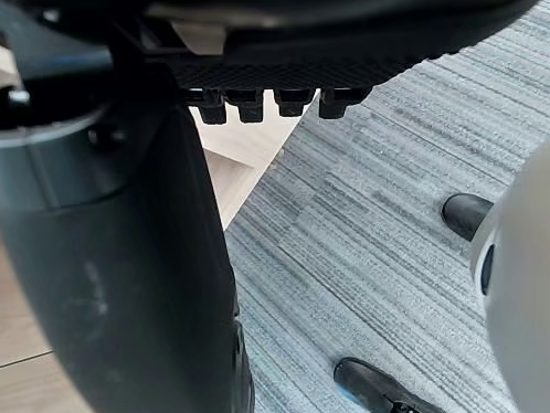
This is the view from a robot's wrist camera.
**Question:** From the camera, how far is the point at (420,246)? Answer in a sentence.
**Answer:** The depth is 57.3 centimetres.

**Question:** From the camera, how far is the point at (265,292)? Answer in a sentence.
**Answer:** The depth is 68.5 centimetres.

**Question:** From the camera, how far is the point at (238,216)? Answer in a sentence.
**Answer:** The depth is 72.3 centimetres.

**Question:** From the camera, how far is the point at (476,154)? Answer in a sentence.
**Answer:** The depth is 54.5 centimetres.

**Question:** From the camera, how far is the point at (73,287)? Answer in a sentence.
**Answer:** The depth is 5.3 centimetres.

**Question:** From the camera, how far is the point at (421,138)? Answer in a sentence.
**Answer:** The depth is 58.1 centimetres.

